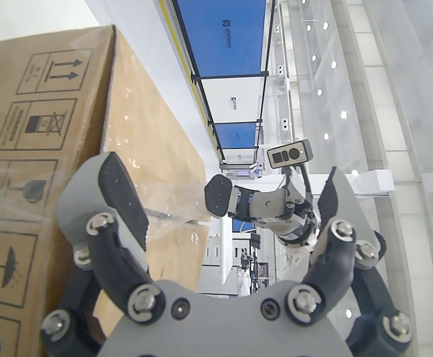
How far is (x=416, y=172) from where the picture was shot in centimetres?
454.7

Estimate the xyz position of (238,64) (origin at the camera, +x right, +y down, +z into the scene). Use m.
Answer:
(0.313, -1.605, 2.876)

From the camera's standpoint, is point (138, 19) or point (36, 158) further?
point (138, 19)

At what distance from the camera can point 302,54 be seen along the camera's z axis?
6939 mm

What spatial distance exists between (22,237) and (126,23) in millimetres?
1873

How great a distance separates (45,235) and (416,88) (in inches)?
253.60

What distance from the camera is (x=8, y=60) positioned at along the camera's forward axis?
0.142 meters

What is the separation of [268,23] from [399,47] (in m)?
4.481

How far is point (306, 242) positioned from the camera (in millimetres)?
324

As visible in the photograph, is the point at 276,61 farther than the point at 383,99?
Yes

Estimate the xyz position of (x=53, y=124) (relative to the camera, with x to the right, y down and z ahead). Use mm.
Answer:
(-94, -31, 121)

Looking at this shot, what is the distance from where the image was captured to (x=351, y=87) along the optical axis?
18.437ft

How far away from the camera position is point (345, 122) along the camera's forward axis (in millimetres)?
5828

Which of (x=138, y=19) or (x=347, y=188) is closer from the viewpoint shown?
(x=347, y=188)

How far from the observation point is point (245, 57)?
275.1 cm

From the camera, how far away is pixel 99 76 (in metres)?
0.127

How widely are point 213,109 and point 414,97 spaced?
457.3cm
